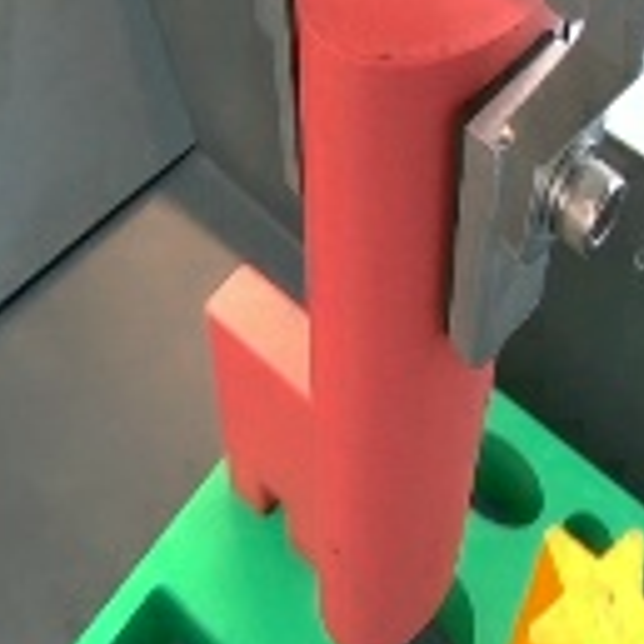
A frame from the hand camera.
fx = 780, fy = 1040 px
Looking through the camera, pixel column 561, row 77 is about 11.3 cm away.
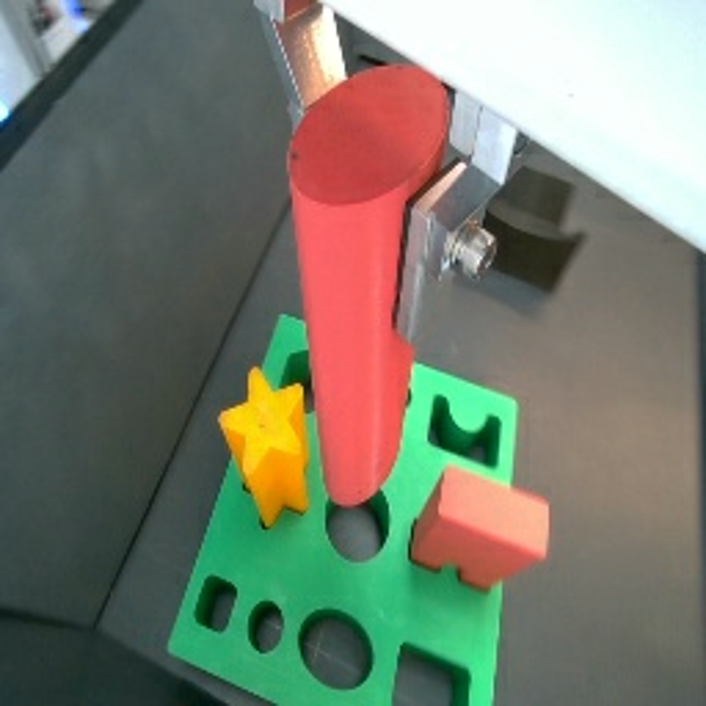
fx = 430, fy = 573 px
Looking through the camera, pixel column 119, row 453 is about 37.4 cm away.
